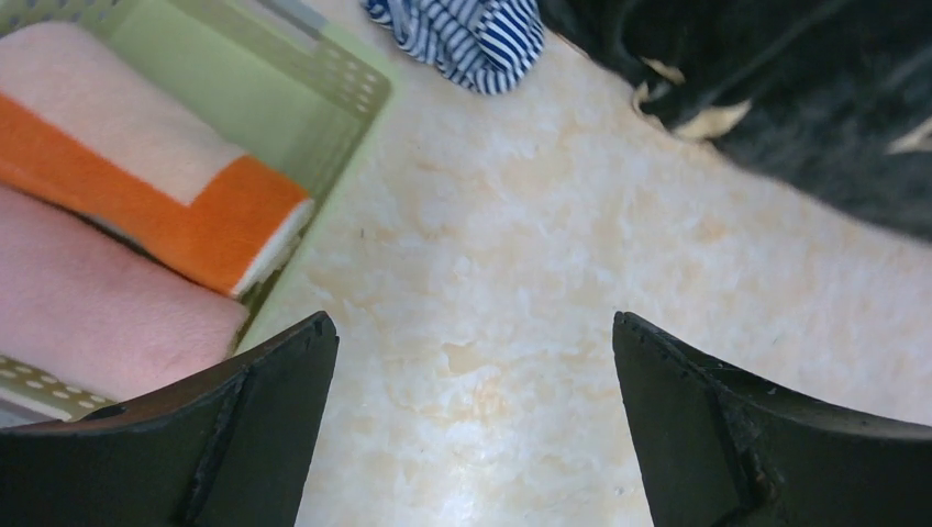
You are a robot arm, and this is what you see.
The gripper's remaining advance to be level with the towel near (108, 150) is 13.7 cm.
To line up with the cloth near (108, 321), the gripper must shift left.
In the photo, the towel near (108, 150) is found to the left of the gripper.
The forward distance from the fingertips along the approach axis to the cloth near (108, 321) is 5.9 cm.
